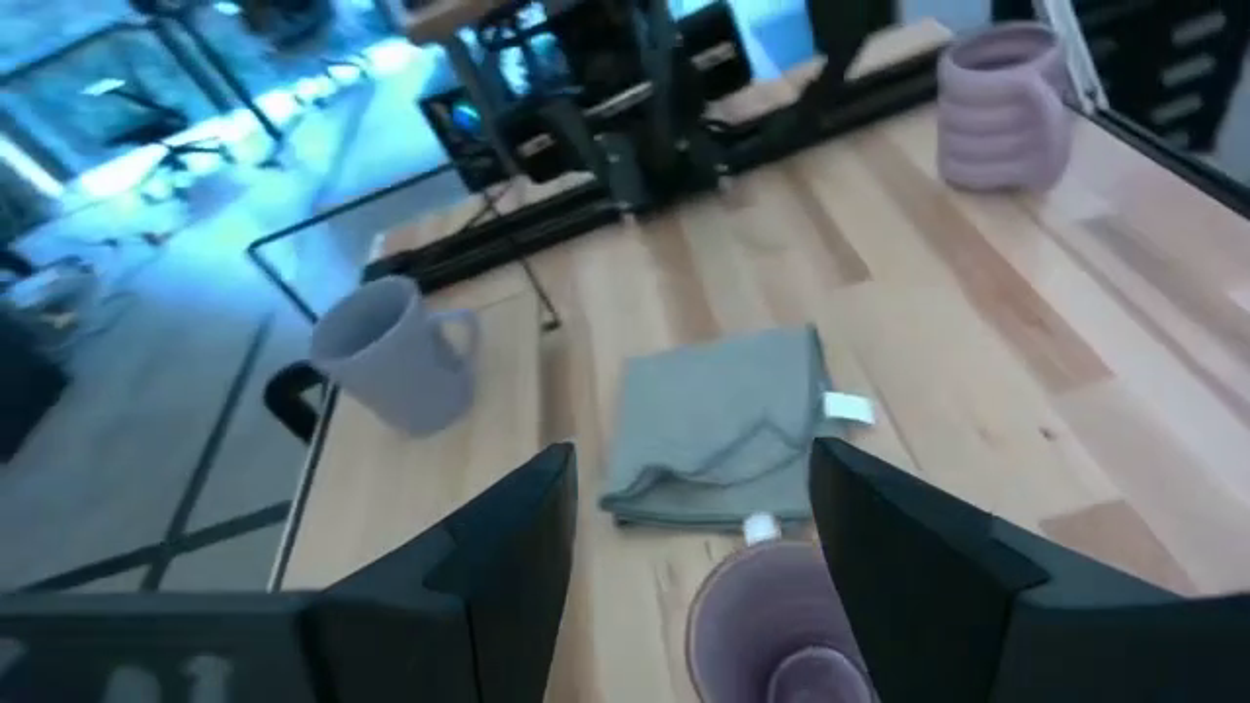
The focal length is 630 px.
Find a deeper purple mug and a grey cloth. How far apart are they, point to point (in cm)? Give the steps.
Deeper purple mug: pixel (1004, 86), depth ≈ 45.9 cm
Grey cloth: pixel (717, 401), depth ≈ 45.6 cm
Gap in the image plane ≈ 31.3 cm
Depth gap = 45.9 − 45.6 = 0.3 cm
Distance = √(gap in the image plane² + depth gap²) = √(31.3² + 0.3²) = 31.3 cm
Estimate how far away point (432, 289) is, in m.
0.719
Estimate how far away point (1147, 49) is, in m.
0.630
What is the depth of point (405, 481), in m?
0.469
